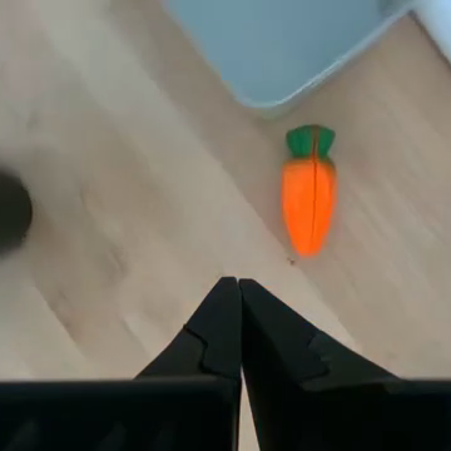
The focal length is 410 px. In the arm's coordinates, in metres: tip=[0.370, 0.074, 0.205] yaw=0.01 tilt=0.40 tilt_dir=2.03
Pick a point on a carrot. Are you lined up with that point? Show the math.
Carrot: at (310, 199)
Spot straight below the gripper: (269, 256)
Error right in the picture ≈ 0.028 m
Error up in the picture ≈ 0.041 m
Picture right, in the arm's axes = (cos(yaw), sin(yaw)) = (cos(0.01), sin(0.01)) = (1.000, 0.010)
Picture up, in the arm's axes = (-sin(yaw), cos(yaw)) = (-0.010, 1.000)
Move = error right * picture right + error up * picture up = 0.028 * (1.000, 0.010) + 0.041 * (-0.010, 1.000) = (0.028, 0.041) m
Target = tip + move = (0.370, 0.074) + (0.028, 0.041) = (0.398, 0.115) m
Distance to move = sqrt(0.028^2 + 0.041^2) = 0.050 m
Lined up (within 0.02 m)? 0.050 >= 0.02, so no
